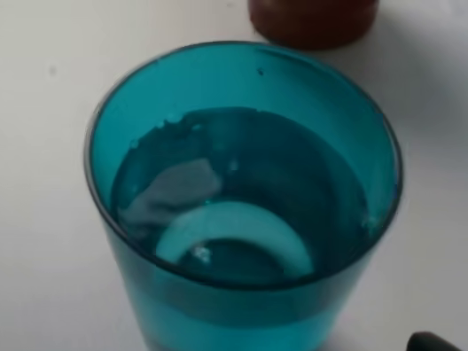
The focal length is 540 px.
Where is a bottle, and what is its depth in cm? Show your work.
Location: (300, 24)
Edges: (253, 24), (371, 24)
Span in pixels = 371 − 253 = 118 px
Actual span ≈ 5.9 cm
Depth = focal length × actual span ÷ span in pixels = 540 × 5.9 ÷ 118 = 27.0 cm
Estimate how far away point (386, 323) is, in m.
0.198
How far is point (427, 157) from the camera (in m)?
0.238
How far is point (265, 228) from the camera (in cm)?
20.8
